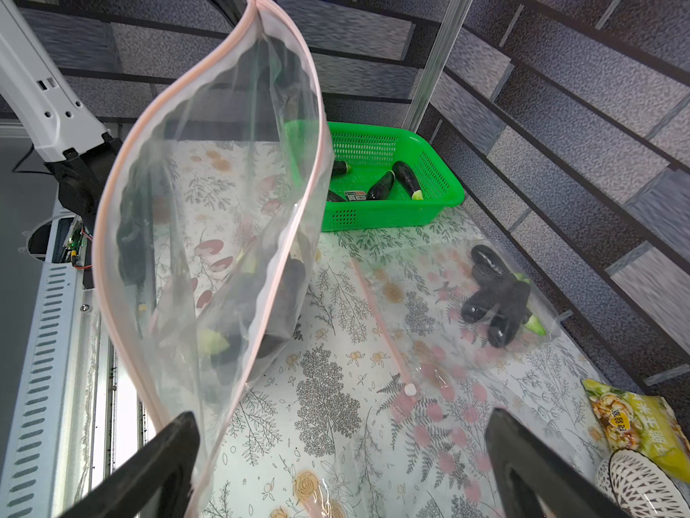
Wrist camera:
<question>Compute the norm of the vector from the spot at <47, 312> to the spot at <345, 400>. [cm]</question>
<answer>approx. 40.1 cm</answer>
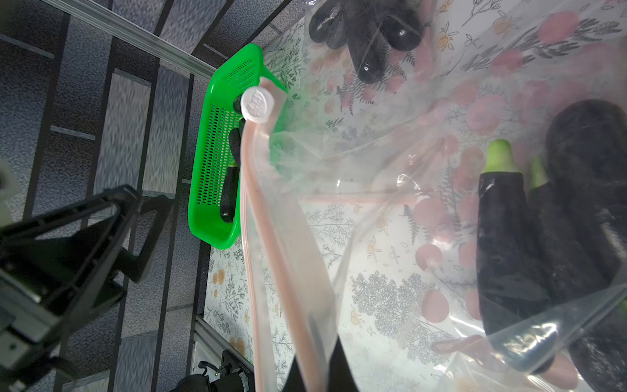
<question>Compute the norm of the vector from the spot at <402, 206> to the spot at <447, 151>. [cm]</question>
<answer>approx. 7.9 cm</answer>
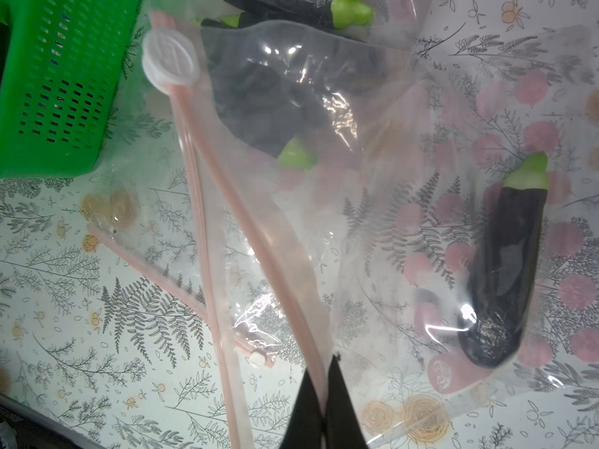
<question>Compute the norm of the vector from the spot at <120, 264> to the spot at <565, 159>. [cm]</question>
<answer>approx. 44.1 cm</answer>
